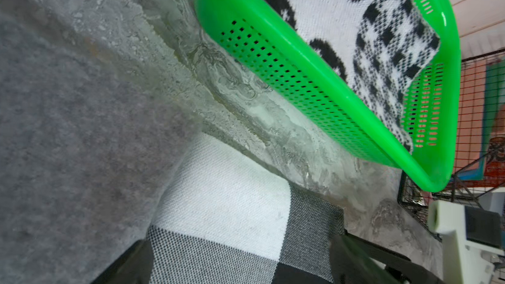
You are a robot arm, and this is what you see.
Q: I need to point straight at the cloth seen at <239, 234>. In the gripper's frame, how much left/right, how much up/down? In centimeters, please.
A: To line the gripper up with the cloth seen at <239, 234> in its own frame, it should move 0.2 centimeters to the left and 7.0 centimeters down.
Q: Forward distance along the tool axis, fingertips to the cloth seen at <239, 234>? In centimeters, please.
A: I'd say 5.8 centimeters.
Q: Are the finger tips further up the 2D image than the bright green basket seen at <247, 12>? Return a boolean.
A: False.
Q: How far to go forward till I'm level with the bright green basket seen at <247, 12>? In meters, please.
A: I'd say 0.068 meters.
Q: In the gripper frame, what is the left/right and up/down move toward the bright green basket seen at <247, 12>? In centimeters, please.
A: Move the gripper 0.3 centimeters to the right and 9.0 centimeters up.
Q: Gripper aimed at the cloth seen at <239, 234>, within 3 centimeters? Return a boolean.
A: False
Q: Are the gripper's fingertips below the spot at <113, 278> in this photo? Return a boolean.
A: False.
